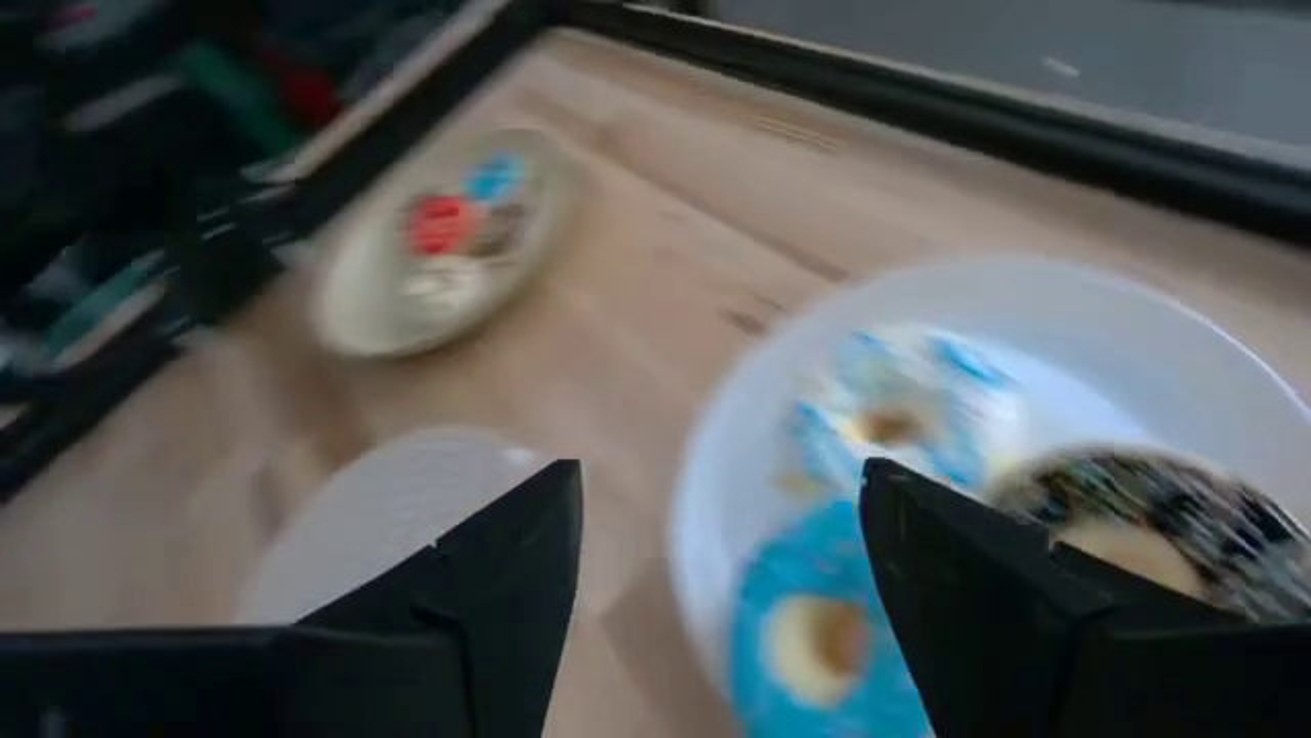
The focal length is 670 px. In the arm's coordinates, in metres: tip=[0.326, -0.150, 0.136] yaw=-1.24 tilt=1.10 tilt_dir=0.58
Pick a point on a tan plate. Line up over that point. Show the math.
Tan plate: pixel (365, 324)
Going straight down, the gripper lands at: (865, 647)
Offset right in the image ≈ -0.284 m
Offset up in the image ≈ 0.244 m
Image right, in the arm's axes = (cos(yaw), sin(yaw)) = (cos(-1.24), sin(-1.24)) = (0.325, -0.946)
Image up, in the arm's axes = (-sin(yaw), cos(yaw)) = (0.946, 0.325)
Move = offset right × image right + offset up × image up = -0.284 × (0.325, -0.946) + 0.244 × (0.946, 0.325) = (0.139, 0.348) m
Goal = tip + move = (0.326, -0.150) + (0.139, 0.348) = (0.465, 0.198) m
Length of the move = √(0.139² + 0.348²) = 0.375 m
Already lined up (within 0.02 m)? 0.375 ≥ 0.02, so no
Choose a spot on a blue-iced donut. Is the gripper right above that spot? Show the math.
Blue-iced donut: pixel (812, 564)
Going straight down, the gripper lands at: (865, 647)
Offset right in the image ≈ -0.011 m
Offset up in the image ≈ 0.024 m
Image right, in the arm's axes = (cos(yaw), sin(yaw)) = (cos(-1.24), sin(-1.24)) = (0.325, -0.946)
Image up, in the arm's axes = (-sin(yaw), cos(yaw)) = (0.946, 0.325)
Move = offset right × image right + offset up × image up = -0.011 × (0.325, -0.946) + 0.024 × (0.946, 0.325) = (0.019, 0.018) m
Goal = tip + move = (0.326, -0.150) + (0.019, 0.018) = (0.345, -0.132) m
Length of the move = √(0.019² + 0.018²) = 0.026 m
Lined up (within 0.02 m)? 0.026 ≥ 0.02, so no
